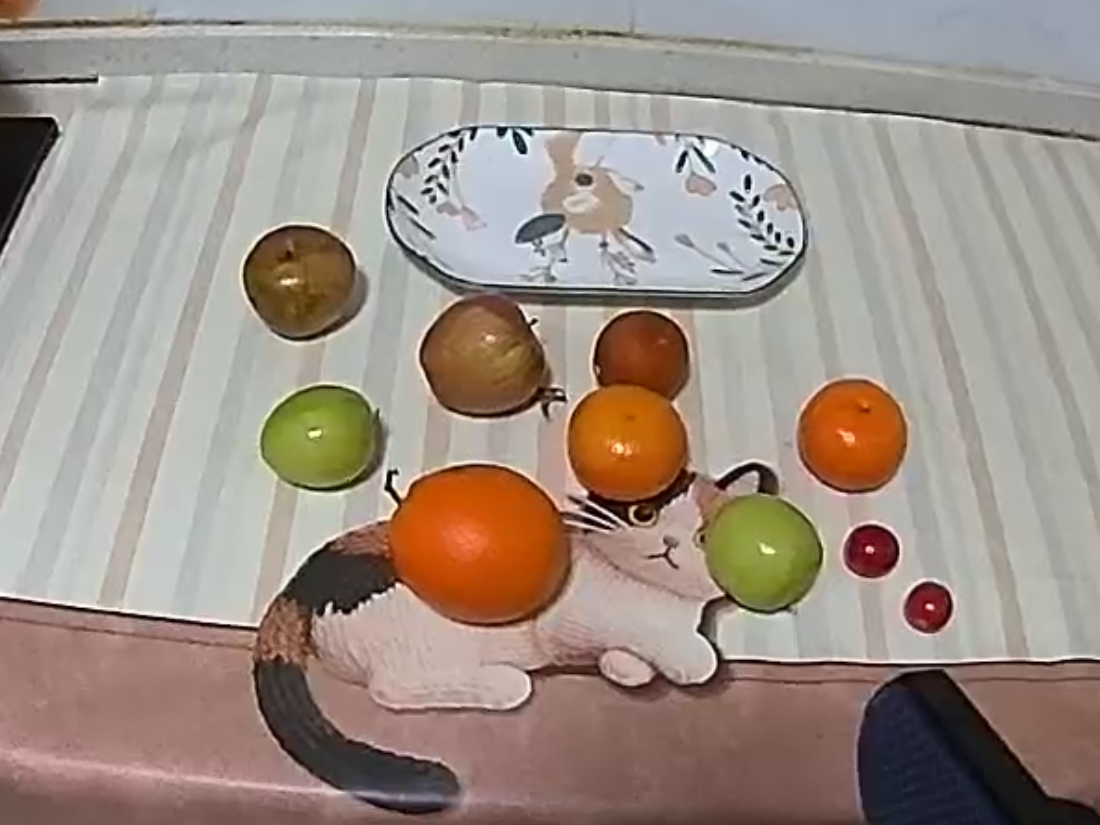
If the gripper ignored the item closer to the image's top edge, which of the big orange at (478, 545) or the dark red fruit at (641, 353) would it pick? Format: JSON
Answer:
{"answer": "the big orange"}
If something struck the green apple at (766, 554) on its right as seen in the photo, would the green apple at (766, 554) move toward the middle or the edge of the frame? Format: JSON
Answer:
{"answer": "the middle"}
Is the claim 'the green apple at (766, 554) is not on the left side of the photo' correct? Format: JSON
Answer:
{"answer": "yes"}
